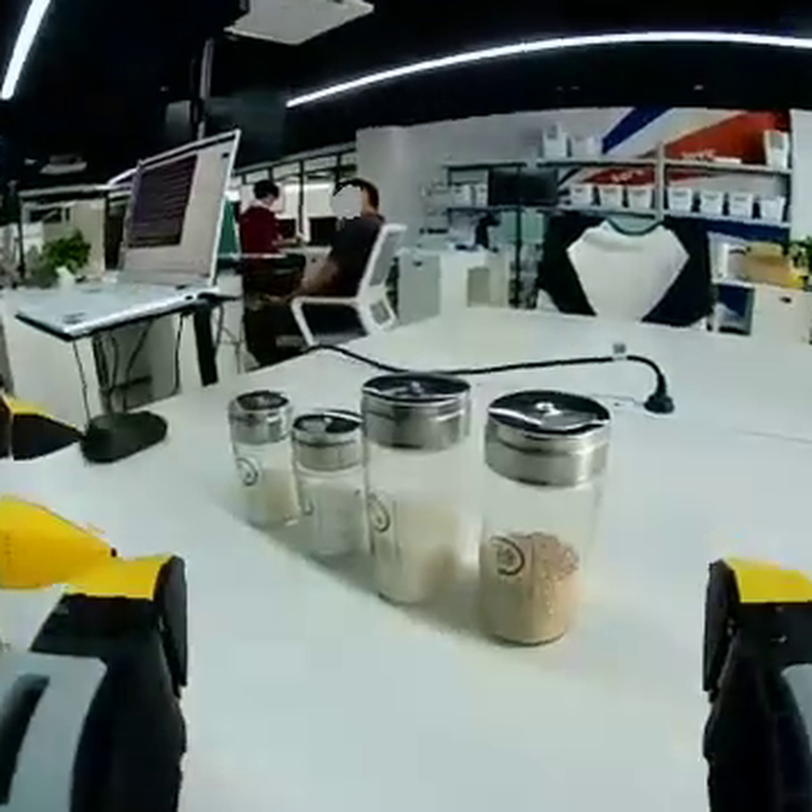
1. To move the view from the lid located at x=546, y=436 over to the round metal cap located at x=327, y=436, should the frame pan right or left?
left
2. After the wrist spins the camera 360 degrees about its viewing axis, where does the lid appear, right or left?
right
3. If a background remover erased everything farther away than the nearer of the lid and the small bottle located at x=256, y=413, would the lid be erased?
no
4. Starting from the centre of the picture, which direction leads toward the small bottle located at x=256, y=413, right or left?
left
